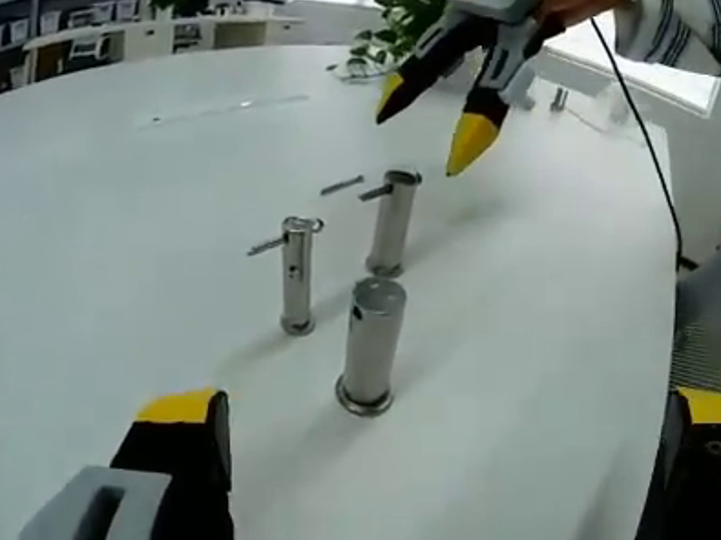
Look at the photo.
The camera is separated from the surface at (146, 101) by 49.8 centimetres.
The surface at (263, 296) has a depth from the camera of 22.3 centimetres.
The camera is separated from the surface at (661, 418) by 16.3 centimetres.
From the viewpoint of this photo, the surface at (490, 57) is 24.0 centimetres away.
Between the surface at (612, 342) and the surface at (334, 81), the nearer to the camera turns out to be the surface at (612, 342).
Relative to the camera, the surface at (720, 17) sits at a depth of 14.5 centimetres.
